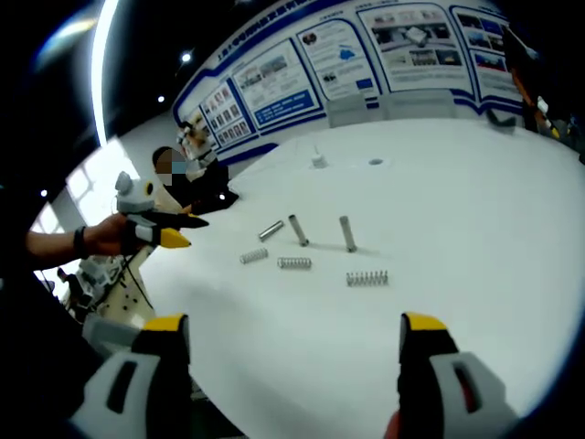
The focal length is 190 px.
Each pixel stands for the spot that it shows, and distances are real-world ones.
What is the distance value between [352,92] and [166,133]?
162.43 inches

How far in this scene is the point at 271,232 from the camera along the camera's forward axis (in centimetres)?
37.8

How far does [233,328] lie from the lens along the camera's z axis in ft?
0.759

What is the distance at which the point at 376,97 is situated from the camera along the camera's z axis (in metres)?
1.557

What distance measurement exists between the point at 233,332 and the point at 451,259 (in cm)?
30.5

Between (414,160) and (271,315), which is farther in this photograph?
(414,160)

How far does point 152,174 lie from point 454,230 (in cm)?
473.6

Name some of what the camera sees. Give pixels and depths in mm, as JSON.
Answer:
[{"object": "springs", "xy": [294, 263], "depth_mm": 283}]

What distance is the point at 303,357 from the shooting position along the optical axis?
17.1cm

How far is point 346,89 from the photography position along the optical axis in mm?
1649

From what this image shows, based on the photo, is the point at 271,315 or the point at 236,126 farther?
the point at 236,126

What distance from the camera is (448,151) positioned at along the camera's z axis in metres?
0.375

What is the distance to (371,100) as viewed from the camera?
1605 millimetres

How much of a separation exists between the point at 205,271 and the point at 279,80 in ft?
8.202

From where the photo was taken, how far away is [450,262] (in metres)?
0.180

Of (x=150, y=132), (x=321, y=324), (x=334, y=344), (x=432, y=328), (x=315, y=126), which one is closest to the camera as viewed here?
(x=432, y=328)

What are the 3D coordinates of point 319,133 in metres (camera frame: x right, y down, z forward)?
(0.137, -0.536, 1.012)

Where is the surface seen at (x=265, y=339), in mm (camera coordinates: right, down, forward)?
(-37, 138, 204)
